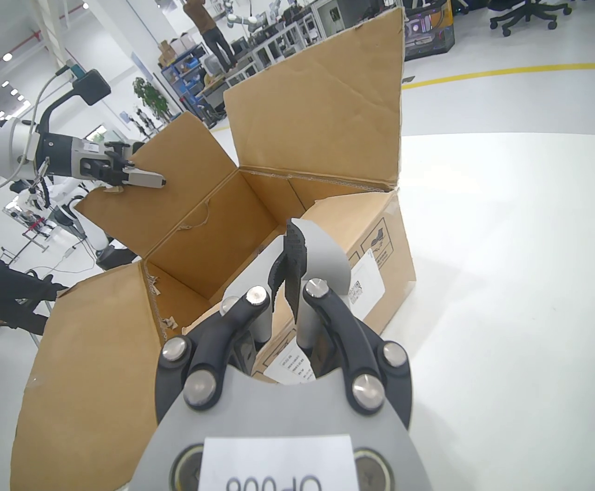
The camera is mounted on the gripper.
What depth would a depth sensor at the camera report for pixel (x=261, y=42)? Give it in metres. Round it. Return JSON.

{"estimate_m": 4.3}

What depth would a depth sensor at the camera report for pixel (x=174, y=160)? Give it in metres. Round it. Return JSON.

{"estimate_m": 0.3}

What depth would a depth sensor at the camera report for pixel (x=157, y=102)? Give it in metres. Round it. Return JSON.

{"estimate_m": 5.2}

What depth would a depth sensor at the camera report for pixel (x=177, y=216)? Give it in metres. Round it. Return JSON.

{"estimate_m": 0.4}

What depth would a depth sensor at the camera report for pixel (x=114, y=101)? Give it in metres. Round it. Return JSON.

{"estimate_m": 5.0}

